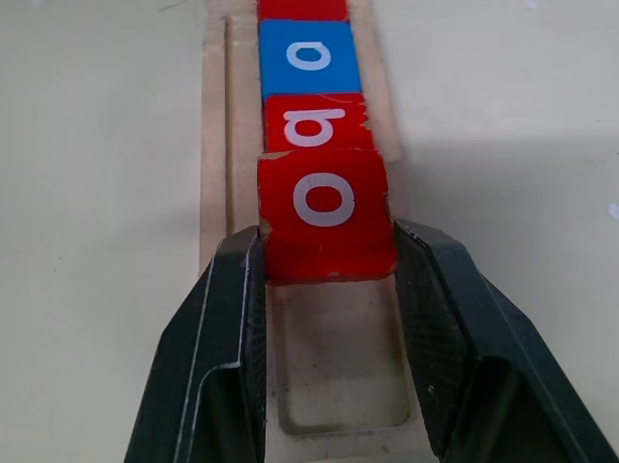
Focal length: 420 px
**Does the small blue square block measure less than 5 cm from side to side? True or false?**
true

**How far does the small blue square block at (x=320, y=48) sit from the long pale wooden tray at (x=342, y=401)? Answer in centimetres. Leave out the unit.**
10.7

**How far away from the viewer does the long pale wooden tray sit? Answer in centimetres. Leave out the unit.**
10.0

